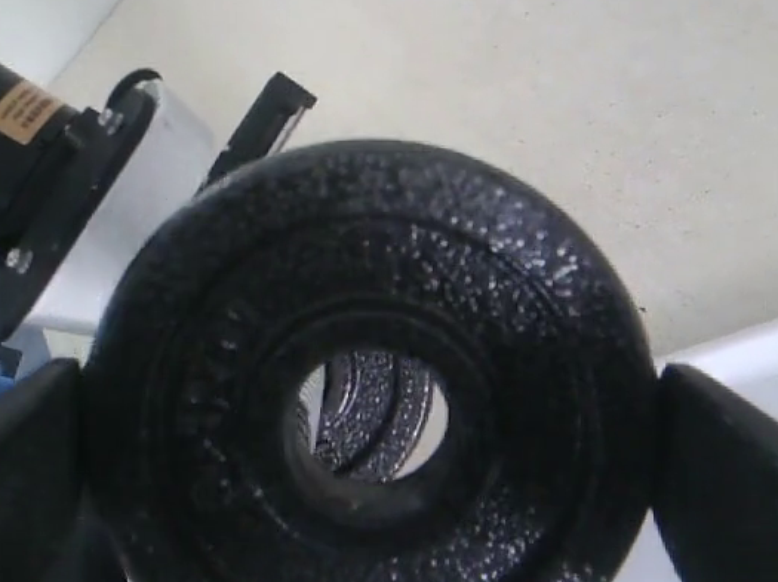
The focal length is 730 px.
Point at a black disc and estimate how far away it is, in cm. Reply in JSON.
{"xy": [408, 251], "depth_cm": 9.2}
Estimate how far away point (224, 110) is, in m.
0.654
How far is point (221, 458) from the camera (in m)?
0.092
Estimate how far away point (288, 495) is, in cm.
7.7
